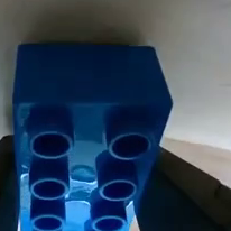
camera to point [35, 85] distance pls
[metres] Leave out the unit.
0.070
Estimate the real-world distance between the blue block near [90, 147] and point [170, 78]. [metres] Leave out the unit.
0.040
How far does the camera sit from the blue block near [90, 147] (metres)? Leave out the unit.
0.078
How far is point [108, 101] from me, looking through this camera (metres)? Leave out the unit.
0.070
